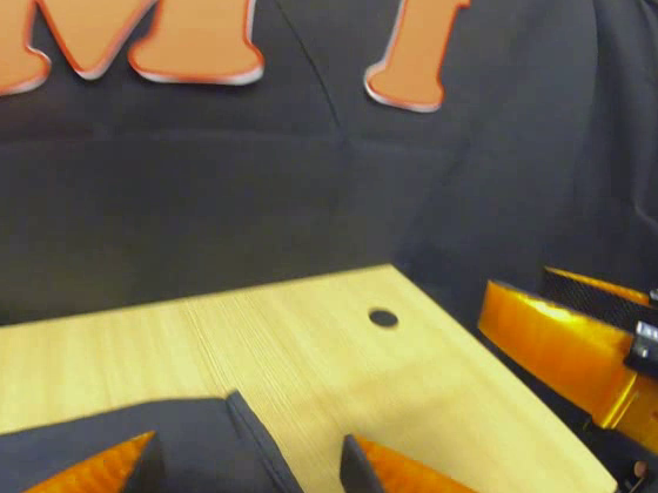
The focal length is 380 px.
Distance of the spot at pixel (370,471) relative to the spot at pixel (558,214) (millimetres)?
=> Straight line: 808 mm.
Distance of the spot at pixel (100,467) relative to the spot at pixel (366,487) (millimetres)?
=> Straight line: 98 mm.
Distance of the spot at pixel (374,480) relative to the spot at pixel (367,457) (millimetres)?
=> Straight line: 19 mm.
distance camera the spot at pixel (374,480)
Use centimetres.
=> Depth: 10.7 cm.
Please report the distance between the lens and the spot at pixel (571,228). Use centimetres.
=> 77.3 cm or so.
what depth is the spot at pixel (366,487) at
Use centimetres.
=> Depth: 10.8 cm.
